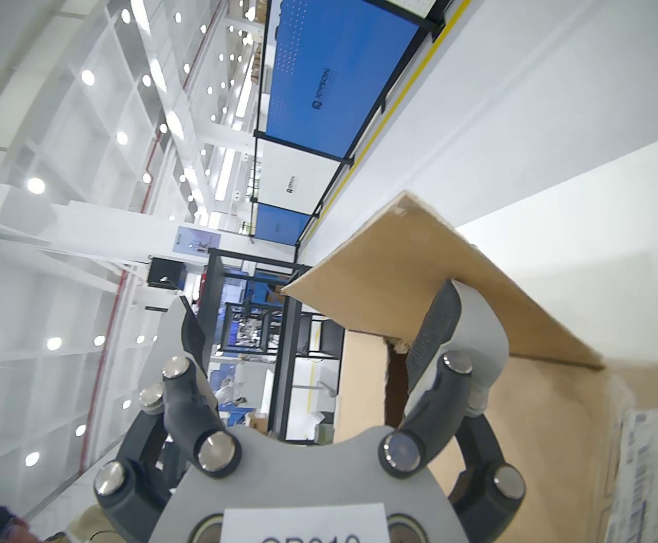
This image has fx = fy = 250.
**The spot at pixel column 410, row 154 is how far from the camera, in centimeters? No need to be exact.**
181 cm

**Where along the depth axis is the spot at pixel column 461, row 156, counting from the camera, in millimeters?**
1309 mm

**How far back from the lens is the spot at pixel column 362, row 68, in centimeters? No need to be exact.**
216 cm

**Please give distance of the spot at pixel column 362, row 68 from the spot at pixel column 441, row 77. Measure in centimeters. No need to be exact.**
87 cm

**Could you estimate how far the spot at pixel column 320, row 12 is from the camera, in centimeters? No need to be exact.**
174 cm

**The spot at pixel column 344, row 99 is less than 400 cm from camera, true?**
Yes

